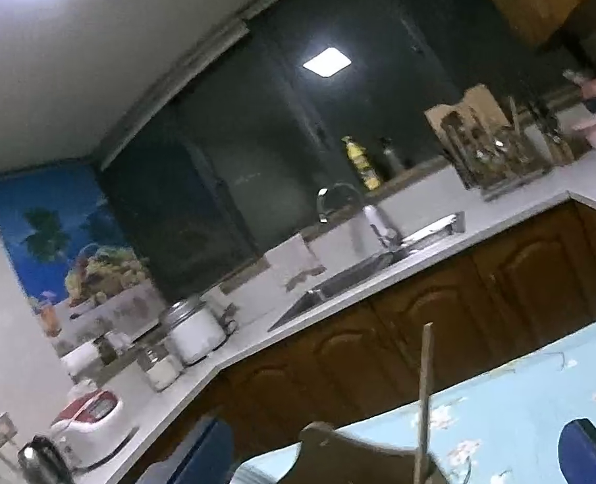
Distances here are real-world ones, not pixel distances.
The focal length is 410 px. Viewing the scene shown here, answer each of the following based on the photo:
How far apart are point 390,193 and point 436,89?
547 millimetres

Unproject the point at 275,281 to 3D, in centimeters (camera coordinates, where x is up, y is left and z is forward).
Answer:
(-19.6, 11.4, 205.3)

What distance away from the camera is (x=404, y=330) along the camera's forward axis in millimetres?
1268

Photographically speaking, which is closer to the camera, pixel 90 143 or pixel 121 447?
pixel 121 447

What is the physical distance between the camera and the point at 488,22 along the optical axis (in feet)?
5.06

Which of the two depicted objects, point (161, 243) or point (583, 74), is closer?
point (583, 74)

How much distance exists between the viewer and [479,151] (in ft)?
4.51

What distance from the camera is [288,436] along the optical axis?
155.7cm

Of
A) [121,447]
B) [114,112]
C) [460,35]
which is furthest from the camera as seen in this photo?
[114,112]

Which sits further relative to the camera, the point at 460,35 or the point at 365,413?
the point at 460,35

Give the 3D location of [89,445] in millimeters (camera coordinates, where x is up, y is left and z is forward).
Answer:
(-632, 754, 1127)

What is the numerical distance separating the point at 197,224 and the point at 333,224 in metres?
0.90

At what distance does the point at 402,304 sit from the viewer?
125.2 centimetres

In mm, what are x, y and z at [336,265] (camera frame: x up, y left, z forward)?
(-109, -180, 1910)

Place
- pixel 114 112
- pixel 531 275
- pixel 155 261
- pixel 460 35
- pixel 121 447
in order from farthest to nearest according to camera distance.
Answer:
pixel 155 261, pixel 114 112, pixel 460 35, pixel 121 447, pixel 531 275

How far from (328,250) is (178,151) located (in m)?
1.14

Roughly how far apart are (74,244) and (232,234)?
37.91 inches

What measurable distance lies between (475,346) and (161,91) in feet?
7.08

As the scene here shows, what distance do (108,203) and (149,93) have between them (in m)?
0.74

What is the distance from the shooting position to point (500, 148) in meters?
1.34

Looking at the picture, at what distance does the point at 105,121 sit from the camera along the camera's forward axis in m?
2.25

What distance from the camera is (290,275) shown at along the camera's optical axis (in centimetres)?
199.3

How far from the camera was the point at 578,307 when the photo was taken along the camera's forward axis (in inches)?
40.69
